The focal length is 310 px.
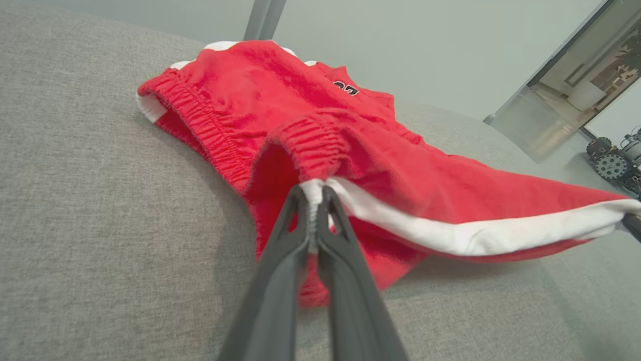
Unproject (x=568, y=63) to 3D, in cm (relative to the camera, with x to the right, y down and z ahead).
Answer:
(301.3, -142.2, 375.1)

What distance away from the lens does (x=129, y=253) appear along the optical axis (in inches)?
4.91

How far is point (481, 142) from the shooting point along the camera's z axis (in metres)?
0.49

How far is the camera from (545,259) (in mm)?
301

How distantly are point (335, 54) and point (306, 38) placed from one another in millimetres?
87

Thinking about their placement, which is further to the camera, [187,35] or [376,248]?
[187,35]

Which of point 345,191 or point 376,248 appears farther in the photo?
point 376,248

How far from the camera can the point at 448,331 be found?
182 mm

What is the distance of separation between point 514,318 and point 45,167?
11.65 inches

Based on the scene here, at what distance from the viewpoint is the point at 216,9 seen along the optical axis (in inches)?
21.02

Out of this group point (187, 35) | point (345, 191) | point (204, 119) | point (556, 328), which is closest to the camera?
point (345, 191)

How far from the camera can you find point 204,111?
0.17m

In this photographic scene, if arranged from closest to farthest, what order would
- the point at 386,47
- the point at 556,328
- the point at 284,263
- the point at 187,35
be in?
the point at 284,263 < the point at 556,328 < the point at 187,35 < the point at 386,47

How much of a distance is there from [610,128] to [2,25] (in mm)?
4101

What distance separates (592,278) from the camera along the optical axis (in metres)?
0.33

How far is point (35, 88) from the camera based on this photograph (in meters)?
0.16

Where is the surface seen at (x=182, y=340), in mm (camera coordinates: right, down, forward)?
(-54, 62, 114)

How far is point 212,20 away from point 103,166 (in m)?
0.50

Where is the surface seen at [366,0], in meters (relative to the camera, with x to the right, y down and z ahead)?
(0.097, -0.382, 0.645)

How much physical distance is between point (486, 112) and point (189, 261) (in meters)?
1.24

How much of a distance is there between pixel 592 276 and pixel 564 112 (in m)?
4.42

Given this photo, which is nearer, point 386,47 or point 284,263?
point 284,263

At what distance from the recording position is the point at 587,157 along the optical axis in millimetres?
2680
